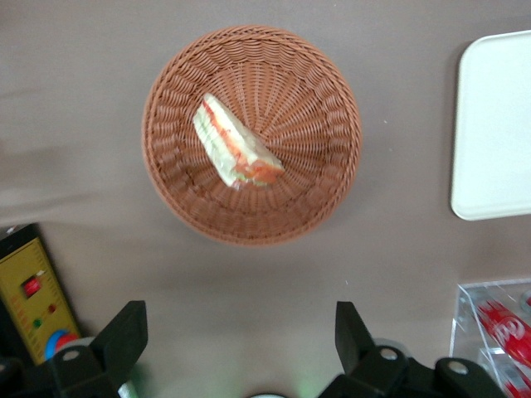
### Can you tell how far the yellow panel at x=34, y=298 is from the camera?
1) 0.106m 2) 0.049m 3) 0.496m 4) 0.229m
3) 0.496m

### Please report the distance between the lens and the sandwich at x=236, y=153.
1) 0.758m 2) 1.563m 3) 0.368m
3) 0.368m

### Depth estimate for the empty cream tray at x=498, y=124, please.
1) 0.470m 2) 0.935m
1) 0.470m

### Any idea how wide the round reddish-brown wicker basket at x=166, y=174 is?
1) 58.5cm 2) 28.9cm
2) 28.9cm

